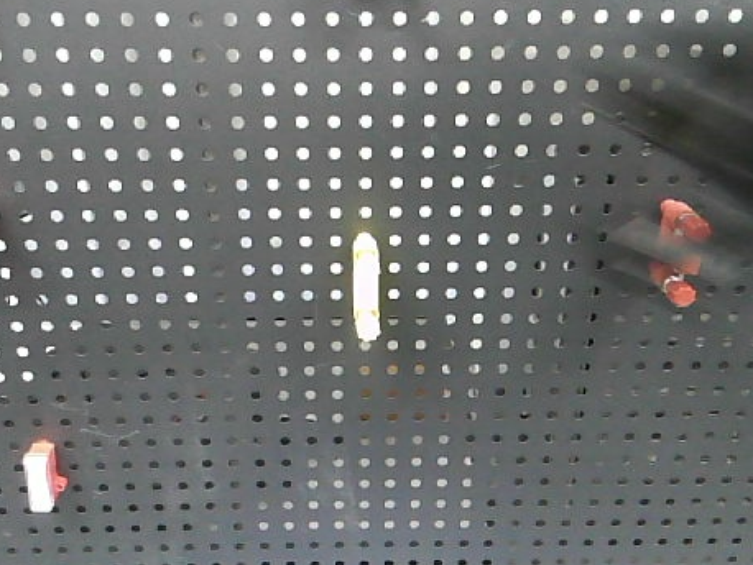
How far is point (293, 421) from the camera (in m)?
0.478
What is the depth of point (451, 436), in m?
0.483
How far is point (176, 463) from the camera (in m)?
0.489
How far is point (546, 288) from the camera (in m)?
0.442
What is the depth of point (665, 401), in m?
0.478
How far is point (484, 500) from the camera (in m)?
0.502
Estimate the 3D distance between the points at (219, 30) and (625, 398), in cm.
30.2
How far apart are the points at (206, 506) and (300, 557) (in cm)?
7.0
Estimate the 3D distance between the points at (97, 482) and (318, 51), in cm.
28.7
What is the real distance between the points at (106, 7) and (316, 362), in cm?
21.0
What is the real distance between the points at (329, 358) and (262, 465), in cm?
8.3
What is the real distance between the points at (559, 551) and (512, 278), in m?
0.196
